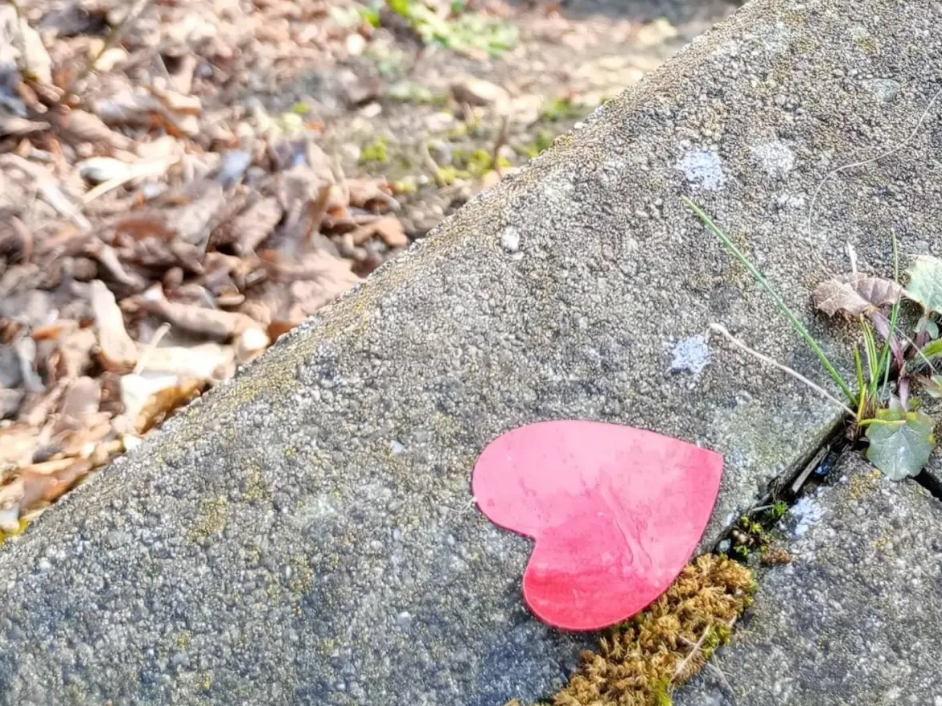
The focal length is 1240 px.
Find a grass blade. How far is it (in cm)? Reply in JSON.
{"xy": [775, 297], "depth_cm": 30.6}
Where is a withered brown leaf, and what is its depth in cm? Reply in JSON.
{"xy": [855, 294], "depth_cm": 32.1}
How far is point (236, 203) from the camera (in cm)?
40.5
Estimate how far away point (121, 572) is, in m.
0.284
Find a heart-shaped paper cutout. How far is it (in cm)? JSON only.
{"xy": [598, 513], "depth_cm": 29.9}
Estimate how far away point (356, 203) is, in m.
0.437
